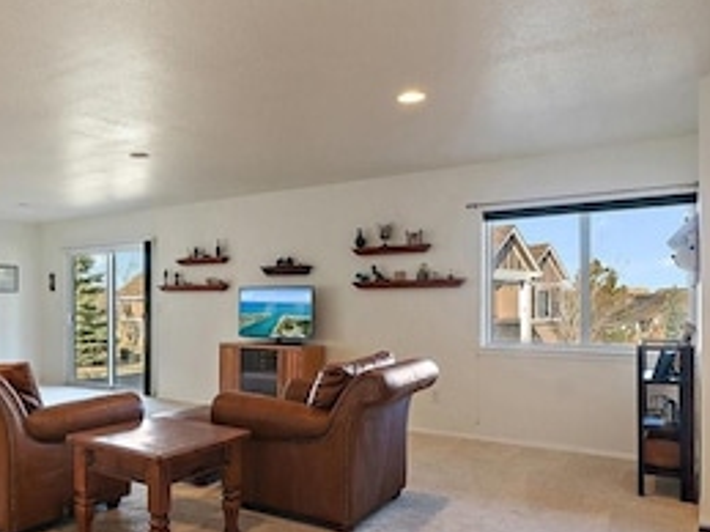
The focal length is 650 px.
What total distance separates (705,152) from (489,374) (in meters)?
2.63

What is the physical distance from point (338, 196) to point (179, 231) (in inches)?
87.9

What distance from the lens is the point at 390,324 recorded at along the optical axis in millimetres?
6379

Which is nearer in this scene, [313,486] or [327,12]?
[327,12]

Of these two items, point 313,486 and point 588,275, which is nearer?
point 313,486

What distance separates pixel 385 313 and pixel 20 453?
401 cm

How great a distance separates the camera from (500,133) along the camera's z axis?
490 cm

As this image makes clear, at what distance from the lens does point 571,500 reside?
13.6ft

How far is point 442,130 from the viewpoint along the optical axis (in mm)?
4748

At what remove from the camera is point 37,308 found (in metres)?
8.86

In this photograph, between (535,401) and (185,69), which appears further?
(535,401)

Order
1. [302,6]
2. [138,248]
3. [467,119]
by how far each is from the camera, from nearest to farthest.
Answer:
[302,6]
[467,119]
[138,248]

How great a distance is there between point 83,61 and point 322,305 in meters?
4.06

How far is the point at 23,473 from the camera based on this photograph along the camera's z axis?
2.91 metres

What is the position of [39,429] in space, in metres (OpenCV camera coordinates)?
(-1.62, 0.83, 3.01)

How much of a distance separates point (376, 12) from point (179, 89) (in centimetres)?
130

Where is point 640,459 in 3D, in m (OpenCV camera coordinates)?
(1.67, 1.20, 4.28)

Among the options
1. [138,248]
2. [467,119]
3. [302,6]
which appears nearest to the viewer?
[302,6]

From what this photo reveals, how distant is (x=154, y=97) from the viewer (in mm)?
3626

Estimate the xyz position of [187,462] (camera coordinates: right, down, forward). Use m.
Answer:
(-0.80, 0.92, 2.87)

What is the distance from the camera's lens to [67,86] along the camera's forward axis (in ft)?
10.9

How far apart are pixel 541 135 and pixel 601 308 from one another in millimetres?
1542

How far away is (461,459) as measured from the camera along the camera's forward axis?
5091 millimetres
